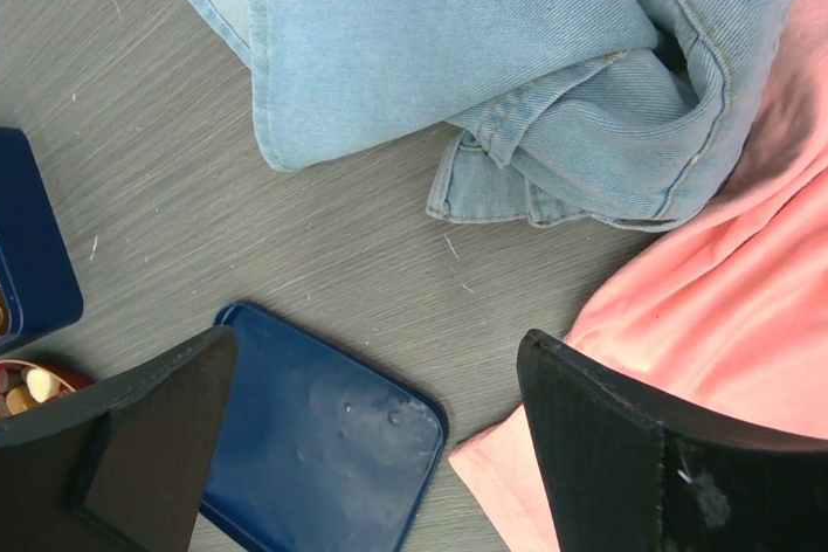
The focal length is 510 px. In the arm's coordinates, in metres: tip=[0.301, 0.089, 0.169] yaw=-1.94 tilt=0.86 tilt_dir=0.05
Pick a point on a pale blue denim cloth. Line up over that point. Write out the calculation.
Pale blue denim cloth: at (604, 136)
Where the gripper would land: (493, 280)
Offset right in the image ≈ 0.058 m
Offset up in the image ≈ 0.065 m
Image right, in the arm's axes = (cos(yaw), sin(yaw)) = (cos(-1.94), sin(-1.94)) = (-0.361, -0.933)
Image up, in the arm's axes = (-sin(yaw), cos(yaw)) = (0.933, -0.361)
Move = offset right × image right + offset up × image up = 0.058 × (-0.361, -0.933) + 0.065 × (0.933, -0.361) = (0.040, -0.078) m
Target = tip + move = (0.301, 0.089) + (0.040, -0.078) = (0.341, 0.011) m
Distance to move = √(0.040² + (-0.078)²) = 0.088 m
Lined up before moving (within 0.02 m)? 0.088 ≥ 0.02, so no
